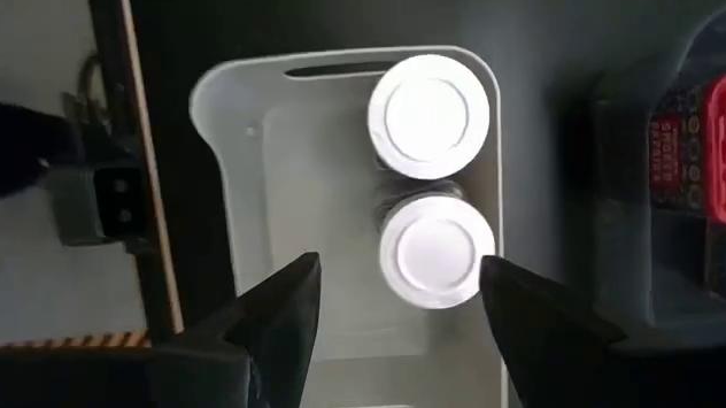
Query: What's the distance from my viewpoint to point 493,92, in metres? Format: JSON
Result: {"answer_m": 0.175}
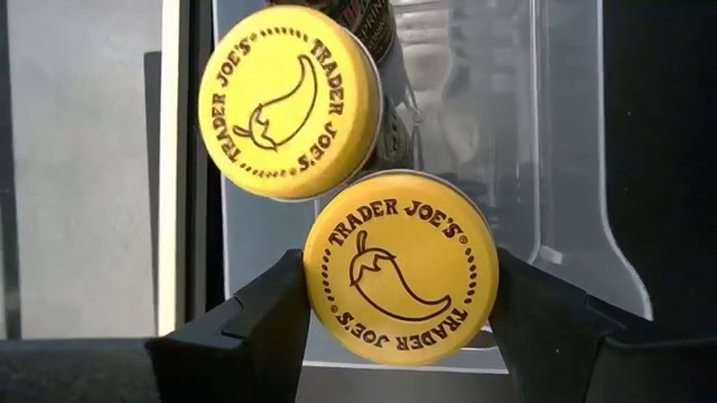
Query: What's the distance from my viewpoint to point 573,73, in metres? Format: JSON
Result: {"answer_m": 0.180}
